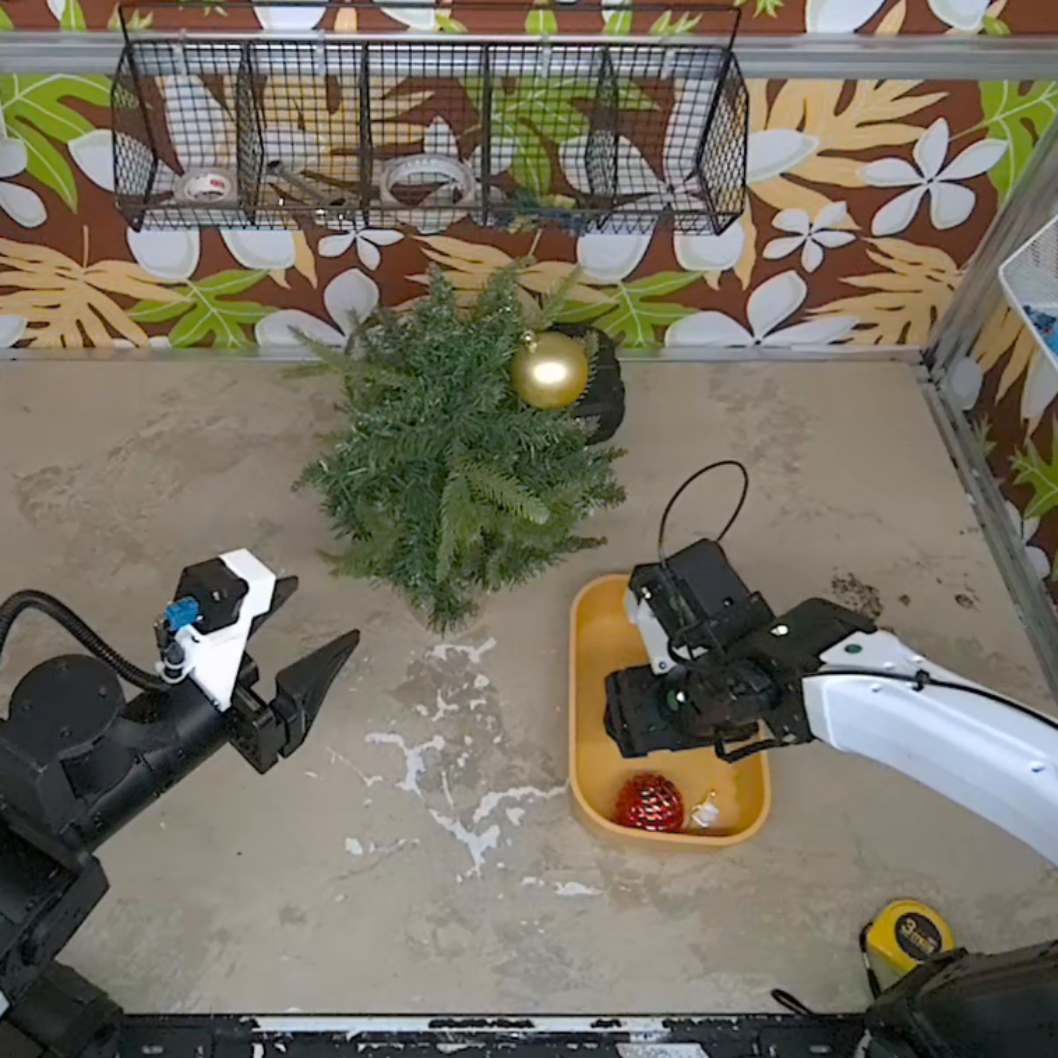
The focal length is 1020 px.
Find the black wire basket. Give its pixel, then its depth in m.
(561, 119), 0.991 m
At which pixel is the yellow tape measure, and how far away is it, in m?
(895, 933), 0.801 m
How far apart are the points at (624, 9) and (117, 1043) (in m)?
0.926
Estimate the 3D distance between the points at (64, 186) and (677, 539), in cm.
74.8
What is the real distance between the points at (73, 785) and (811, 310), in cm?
101.5
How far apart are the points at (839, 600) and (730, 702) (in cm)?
43.4
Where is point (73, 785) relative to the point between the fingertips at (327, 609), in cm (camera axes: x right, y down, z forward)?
-12.0, 6.8, -15.5
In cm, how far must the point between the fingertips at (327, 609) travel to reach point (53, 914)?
24.3
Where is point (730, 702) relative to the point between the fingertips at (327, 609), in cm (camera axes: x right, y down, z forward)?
26.1, 5.6, -2.9
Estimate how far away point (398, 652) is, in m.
0.988
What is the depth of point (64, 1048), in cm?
64.2
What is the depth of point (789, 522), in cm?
108.9
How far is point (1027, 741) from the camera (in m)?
0.507
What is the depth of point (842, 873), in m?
0.859
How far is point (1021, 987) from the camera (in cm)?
55.6
